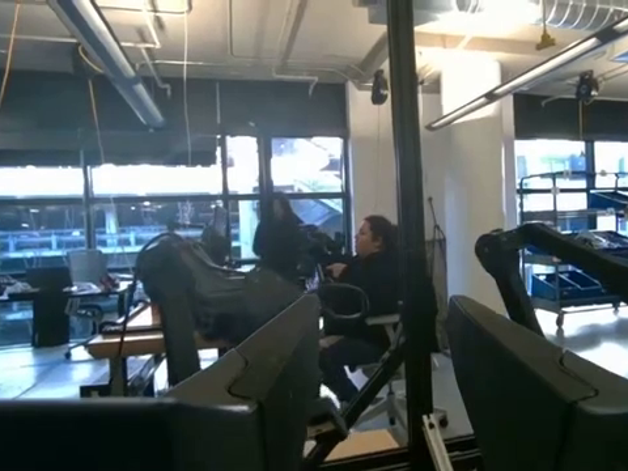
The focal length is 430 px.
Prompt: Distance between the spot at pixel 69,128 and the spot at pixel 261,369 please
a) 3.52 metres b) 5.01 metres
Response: b) 5.01 metres

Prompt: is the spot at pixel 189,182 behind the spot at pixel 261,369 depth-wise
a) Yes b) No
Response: a) Yes

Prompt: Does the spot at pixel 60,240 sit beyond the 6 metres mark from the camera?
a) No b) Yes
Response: a) No

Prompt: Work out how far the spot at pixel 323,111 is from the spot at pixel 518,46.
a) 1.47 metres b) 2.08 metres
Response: b) 2.08 metres

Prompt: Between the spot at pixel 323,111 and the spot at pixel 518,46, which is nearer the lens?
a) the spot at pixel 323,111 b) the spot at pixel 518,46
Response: b) the spot at pixel 518,46

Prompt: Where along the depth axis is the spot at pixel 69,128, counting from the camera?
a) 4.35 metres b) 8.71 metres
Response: a) 4.35 metres

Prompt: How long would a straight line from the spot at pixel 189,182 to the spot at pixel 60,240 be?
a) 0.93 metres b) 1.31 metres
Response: b) 1.31 metres

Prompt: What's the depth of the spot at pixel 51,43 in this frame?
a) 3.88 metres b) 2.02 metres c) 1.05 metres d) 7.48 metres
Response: a) 3.88 metres

